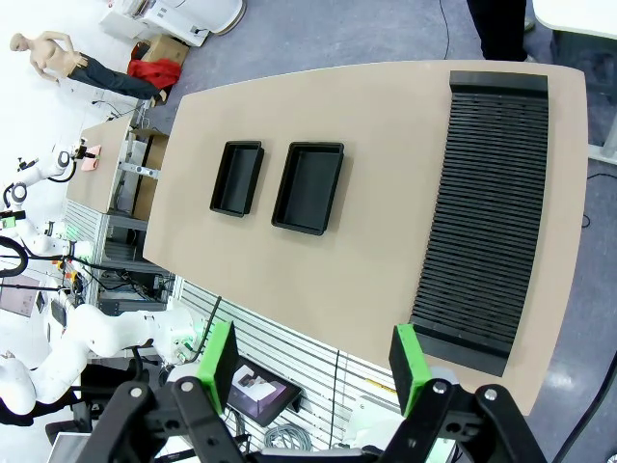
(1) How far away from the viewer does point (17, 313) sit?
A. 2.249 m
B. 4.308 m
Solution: A. 2.249 m
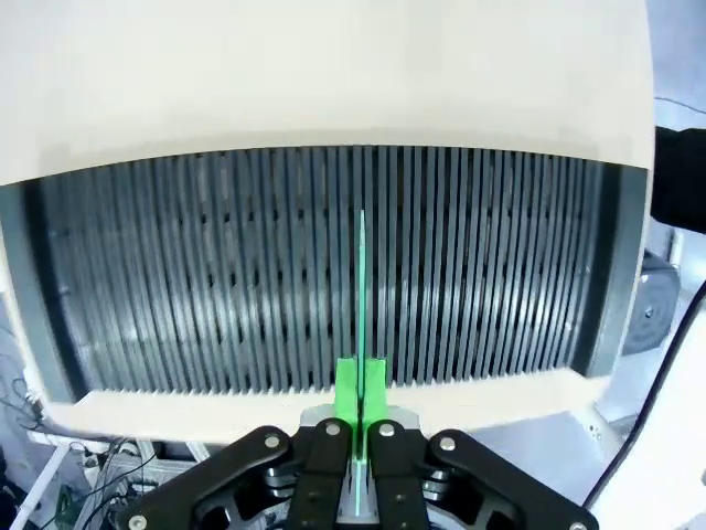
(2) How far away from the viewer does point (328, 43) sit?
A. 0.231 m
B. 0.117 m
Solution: A. 0.231 m
